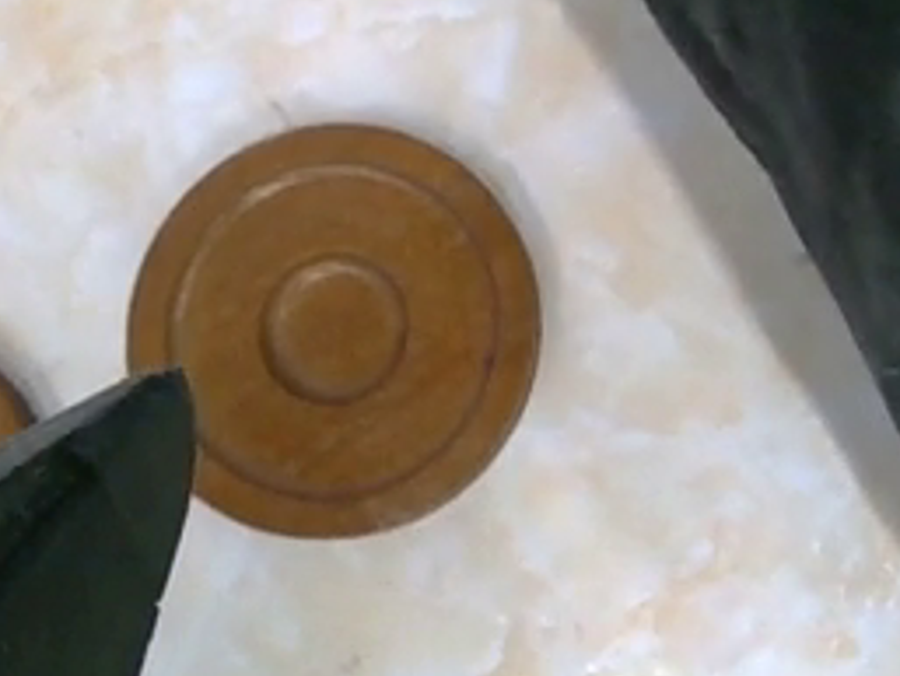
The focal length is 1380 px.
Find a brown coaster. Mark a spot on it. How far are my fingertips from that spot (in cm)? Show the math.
Where the fingertips would meet: pixel (595, 408), depth ~ 14.9 cm
Brown coaster: pixel (337, 288), depth ~ 36.3 cm
Forward = object depth - fingertip depth = 36.3 - 14.9 = 21.4 cm
Right of the fingertips ~ -7.3 cm
Down from the fingertips ~ -0.2 cm
Straight-line distance = sqrt(forward**2 + right**2 + down**2) = sqrt(21.4**2 + (-7.3)**2 + (-0.2)**2) = 22.6 cm
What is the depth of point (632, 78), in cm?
37.5
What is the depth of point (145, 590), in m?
0.137
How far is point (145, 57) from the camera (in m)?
0.390
